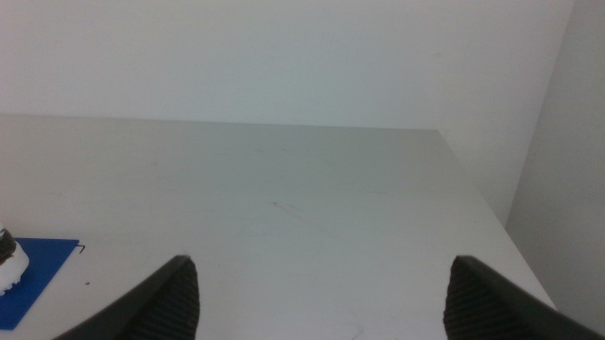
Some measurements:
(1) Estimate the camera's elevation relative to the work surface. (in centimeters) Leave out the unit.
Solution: 25
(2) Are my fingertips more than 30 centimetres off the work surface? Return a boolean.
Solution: False.
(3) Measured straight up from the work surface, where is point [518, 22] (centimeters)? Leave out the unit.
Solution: 17
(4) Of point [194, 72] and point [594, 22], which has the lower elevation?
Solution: point [194, 72]
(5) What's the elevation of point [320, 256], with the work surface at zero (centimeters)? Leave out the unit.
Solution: 0
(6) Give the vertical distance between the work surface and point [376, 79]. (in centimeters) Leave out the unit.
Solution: 8
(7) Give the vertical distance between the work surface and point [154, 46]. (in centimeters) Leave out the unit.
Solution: 11
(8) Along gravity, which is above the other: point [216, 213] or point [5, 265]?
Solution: point [5, 265]
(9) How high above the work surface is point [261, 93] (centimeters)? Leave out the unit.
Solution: 5
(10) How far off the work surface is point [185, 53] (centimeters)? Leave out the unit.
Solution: 10
